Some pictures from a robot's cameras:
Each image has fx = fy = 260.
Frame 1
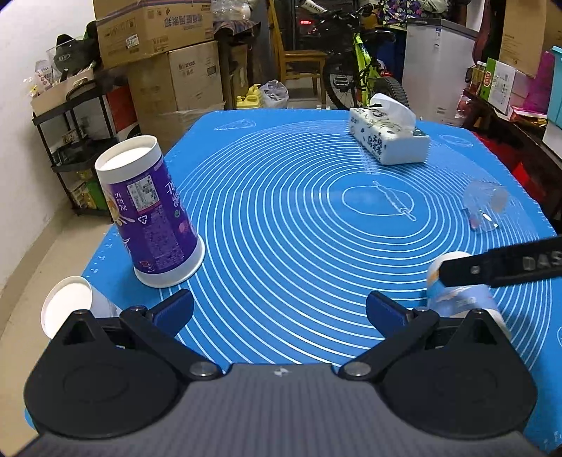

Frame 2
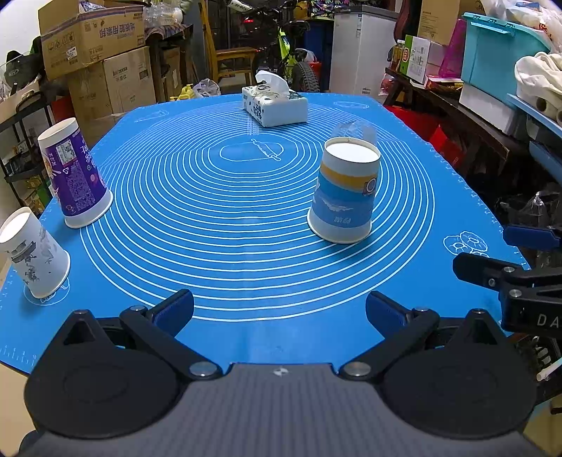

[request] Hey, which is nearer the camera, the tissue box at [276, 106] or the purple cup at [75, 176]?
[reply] purple cup
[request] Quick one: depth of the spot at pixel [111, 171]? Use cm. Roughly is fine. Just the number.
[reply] 35
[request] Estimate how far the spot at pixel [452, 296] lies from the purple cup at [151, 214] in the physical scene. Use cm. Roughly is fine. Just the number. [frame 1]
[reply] 23
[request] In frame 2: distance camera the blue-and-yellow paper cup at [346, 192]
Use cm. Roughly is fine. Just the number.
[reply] 22
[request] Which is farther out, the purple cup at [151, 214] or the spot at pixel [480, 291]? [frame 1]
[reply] purple cup at [151, 214]
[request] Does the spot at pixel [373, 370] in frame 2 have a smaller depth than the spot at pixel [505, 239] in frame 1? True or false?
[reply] true
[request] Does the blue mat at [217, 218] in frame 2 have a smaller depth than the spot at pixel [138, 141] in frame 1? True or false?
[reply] false
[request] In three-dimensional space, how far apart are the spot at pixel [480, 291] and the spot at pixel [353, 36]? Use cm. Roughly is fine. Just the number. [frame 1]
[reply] 152
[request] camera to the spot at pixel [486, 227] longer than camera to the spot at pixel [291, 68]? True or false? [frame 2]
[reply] false
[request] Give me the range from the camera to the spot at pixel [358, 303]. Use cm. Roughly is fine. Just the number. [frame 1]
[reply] 21
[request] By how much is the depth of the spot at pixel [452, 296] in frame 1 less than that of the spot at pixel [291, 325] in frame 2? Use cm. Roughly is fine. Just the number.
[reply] 4
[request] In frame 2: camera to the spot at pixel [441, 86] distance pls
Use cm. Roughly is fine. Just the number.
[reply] 75
